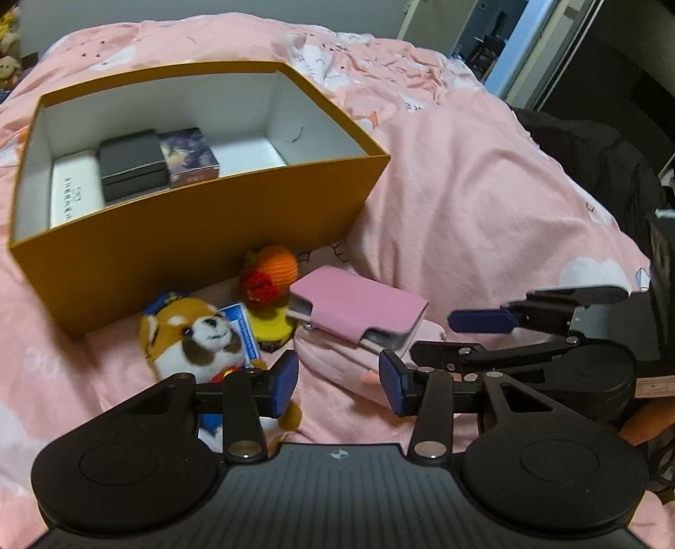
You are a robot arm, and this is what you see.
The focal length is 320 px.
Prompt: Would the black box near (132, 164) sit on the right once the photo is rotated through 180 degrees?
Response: Yes.

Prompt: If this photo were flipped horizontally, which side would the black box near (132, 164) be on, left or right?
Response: Right.

